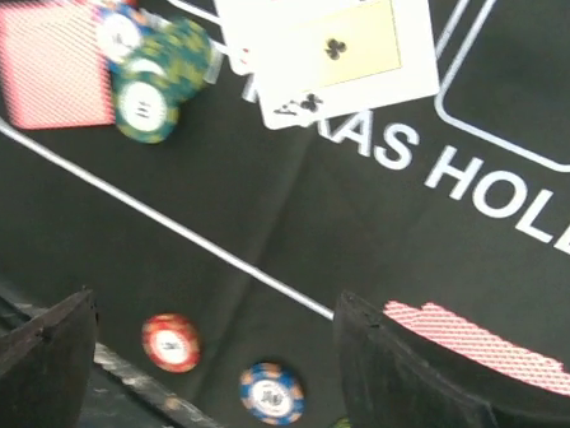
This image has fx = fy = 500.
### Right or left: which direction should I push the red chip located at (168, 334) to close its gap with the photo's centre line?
Right.

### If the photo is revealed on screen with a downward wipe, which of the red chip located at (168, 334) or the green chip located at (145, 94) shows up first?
The green chip.

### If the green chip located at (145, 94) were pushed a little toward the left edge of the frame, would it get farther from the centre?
Yes.

